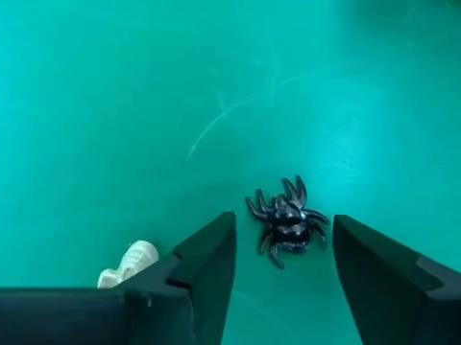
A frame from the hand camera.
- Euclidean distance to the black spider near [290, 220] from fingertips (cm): 0.2
